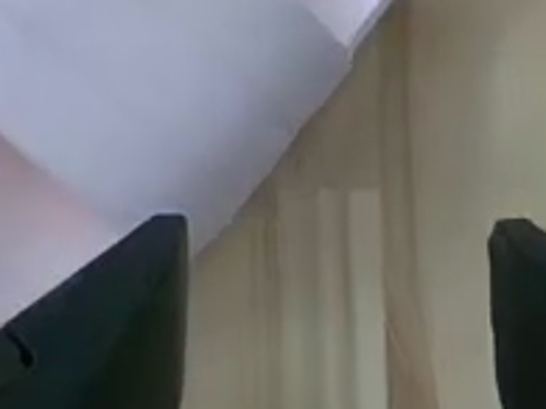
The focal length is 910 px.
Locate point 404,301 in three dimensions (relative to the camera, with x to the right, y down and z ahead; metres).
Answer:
(0.038, 0.027, 0.270)

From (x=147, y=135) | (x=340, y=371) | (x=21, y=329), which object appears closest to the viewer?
(x=21, y=329)

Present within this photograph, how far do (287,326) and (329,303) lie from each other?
14 mm

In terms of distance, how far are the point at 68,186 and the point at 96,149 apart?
0.011 meters

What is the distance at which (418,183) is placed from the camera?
27.7 centimetres

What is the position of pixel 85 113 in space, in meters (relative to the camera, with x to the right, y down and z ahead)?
(-0.044, -0.022, 0.213)

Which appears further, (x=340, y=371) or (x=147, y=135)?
(x=340, y=371)

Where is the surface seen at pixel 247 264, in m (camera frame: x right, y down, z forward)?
(-0.007, 0.017, 0.265)

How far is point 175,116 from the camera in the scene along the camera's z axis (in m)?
0.217

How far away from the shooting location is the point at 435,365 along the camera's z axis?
26.8 centimetres

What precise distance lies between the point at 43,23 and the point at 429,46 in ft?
0.423

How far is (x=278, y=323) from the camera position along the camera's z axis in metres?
0.263

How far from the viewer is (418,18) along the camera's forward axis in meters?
0.288

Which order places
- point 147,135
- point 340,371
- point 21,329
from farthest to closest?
point 340,371 → point 147,135 → point 21,329

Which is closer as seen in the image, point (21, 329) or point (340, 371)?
point (21, 329)

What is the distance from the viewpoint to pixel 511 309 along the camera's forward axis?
9.9 centimetres

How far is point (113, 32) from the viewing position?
21.2cm

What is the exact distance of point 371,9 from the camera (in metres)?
0.257

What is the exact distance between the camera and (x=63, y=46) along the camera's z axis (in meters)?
0.211

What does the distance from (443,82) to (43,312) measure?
0.732 feet

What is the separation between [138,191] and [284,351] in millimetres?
72
